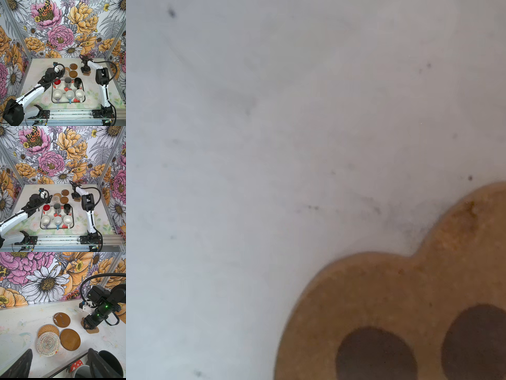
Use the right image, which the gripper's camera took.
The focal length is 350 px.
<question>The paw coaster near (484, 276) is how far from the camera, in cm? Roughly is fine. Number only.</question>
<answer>7</answer>
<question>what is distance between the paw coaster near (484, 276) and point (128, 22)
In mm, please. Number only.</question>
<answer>87</answer>
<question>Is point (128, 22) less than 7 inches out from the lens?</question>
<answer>yes</answer>
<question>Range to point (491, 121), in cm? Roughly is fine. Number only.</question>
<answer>7</answer>
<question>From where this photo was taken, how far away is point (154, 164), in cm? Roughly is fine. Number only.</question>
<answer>8</answer>
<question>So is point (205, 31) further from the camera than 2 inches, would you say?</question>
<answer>yes</answer>
